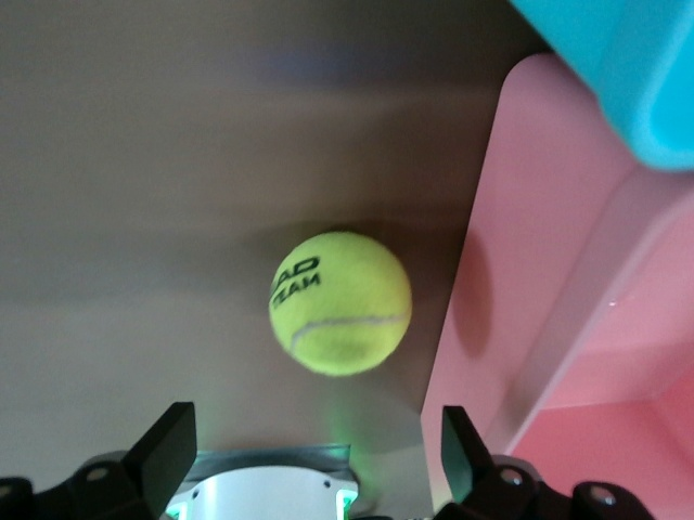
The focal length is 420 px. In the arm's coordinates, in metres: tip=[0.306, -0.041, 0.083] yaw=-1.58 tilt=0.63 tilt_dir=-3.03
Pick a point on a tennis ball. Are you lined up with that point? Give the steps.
Tennis ball: pixel (342, 302)
Spot straight below the gripper: (319, 370)
Gap right in the picture ≈ 0.011 m
Gap up in the picture ≈ 0.030 m
Picture right, in the arm's axes = (cos(yaw), sin(yaw)) = (cos(-1.58), sin(-1.58)) = (-0.009, -1.000)
Picture up, in the arm's axes = (-sin(yaw), cos(yaw)) = (1.000, -0.009)
Move = gap right * picture right + gap up * picture up = 0.011 * (-0.009, -1.000) + 0.030 * (1.000, -0.009) = (0.030, -0.011) m
Goal = tip + move = (0.306, -0.041) + (0.030, -0.011) = (0.336, -0.052) m
Length of the move = sqrt(0.030^2 + (-0.011)^2) = 0.032 m
Lined up (within 0.02 m)? 0.032 >= 0.02, so no
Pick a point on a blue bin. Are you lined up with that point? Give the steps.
Blue bin: pixel (629, 65)
Spot straight below the gripper: (319, 370)
Gap right in the picture ≈ 0.054 m
Gap up in the picture ≈ 0.133 m
Picture right, in the arm's axes = (cos(yaw), sin(yaw)) = (cos(-1.58), sin(-1.58)) = (-0.009, -1.000)
Picture up, in the arm's axes = (-sin(yaw), cos(yaw)) = (1.000, -0.009)
Move = gap right * picture right + gap up * picture up = 0.054 * (-0.009, -1.000) + 0.133 * (1.000, -0.009) = (0.133, -0.055) m
Goal = tip + move = (0.306, -0.041) + (0.133, -0.055) = (0.439, -0.096) m
Length of the move = sqrt(0.133^2 + (-0.055)^2) = 0.144 m
Lined up (within 0.02 m)? 0.144 >= 0.02, so no
